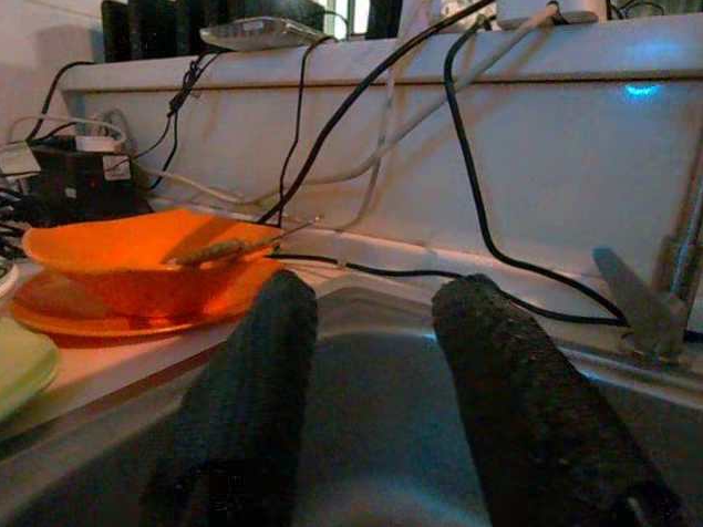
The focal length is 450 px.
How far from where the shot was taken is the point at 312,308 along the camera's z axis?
0.09 meters

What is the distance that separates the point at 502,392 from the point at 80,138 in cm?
68.7

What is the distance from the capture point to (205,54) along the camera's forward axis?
524mm

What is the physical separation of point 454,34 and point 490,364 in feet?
1.20

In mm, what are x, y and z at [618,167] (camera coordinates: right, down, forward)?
(202, -73, 337)

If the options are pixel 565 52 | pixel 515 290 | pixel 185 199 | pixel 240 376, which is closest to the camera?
pixel 240 376

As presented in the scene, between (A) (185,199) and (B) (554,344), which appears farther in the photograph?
(A) (185,199)

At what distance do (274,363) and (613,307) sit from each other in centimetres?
34.5

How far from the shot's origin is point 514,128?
0.36 meters

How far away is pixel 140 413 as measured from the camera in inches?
9.53

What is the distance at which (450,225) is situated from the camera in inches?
16.57

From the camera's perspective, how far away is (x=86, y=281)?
0.938ft

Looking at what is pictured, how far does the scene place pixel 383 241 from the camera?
0.46 metres

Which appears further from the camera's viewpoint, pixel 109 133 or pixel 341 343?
pixel 109 133

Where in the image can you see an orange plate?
[135, 264]

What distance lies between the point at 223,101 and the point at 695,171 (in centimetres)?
47.6

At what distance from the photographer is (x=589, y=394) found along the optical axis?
0.06 m

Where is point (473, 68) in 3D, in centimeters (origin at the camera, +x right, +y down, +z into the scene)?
(9.4, -15.2, 34.4)
